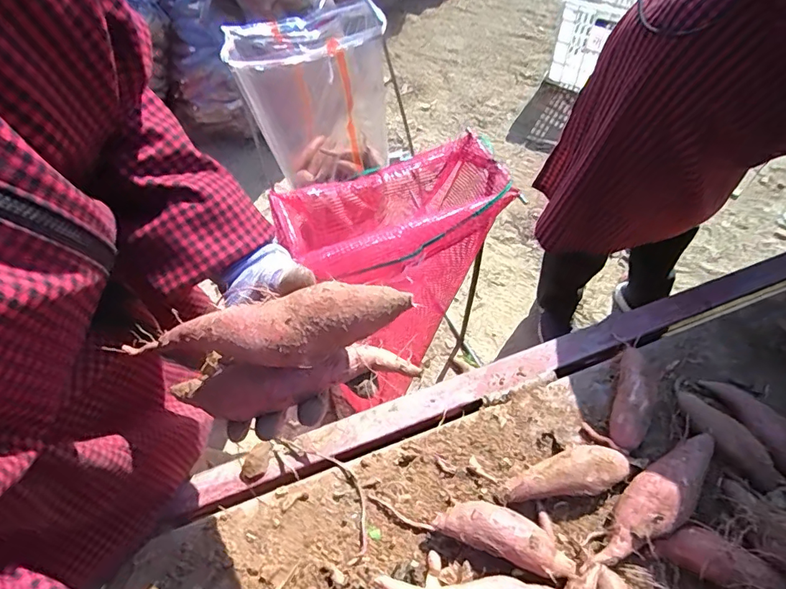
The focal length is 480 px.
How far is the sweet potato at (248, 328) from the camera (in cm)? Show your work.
Opposite edges: (134, 355), (391, 287)
Real size ≈ 17.4 cm
Apparent size = √((391 − 134)² + (355 − 287)²) = 266 px
Distance = focal length × real size / apparent size = 480 × 17.4 / 266 = 31.4 cm
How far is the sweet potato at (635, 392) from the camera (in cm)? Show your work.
Opposite edges: (641, 352), (625, 451)
Real size ≈ 11.8 cm
Apparent size = √((641 − 625)² + (451 − 352)²) = 100 px
Distance = focal length × real size / apparent size = 480 × 11.8 / 100 = 56.6 cm
